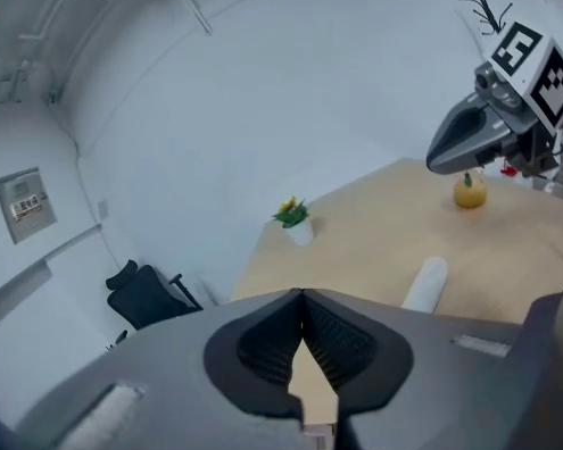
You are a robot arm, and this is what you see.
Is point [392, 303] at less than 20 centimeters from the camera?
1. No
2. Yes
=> 1
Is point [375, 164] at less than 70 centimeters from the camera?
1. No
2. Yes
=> 1
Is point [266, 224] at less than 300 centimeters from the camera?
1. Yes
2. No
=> 1
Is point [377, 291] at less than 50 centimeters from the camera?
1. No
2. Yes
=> 2
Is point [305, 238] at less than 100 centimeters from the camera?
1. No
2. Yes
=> 2
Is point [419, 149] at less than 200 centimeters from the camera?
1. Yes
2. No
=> 1
